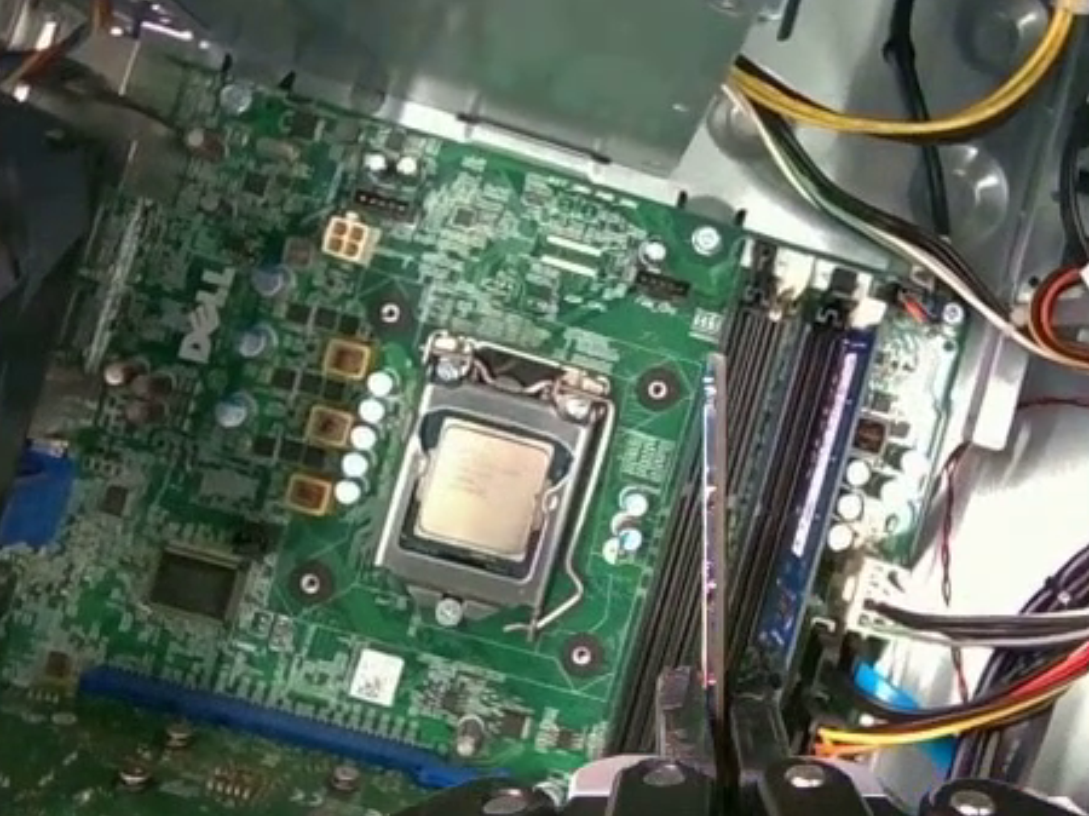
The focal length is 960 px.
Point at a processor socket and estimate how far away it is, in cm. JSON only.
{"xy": [506, 441], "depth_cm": 25.5}
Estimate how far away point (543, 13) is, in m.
0.17
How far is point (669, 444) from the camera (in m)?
0.27
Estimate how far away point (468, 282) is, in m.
0.26
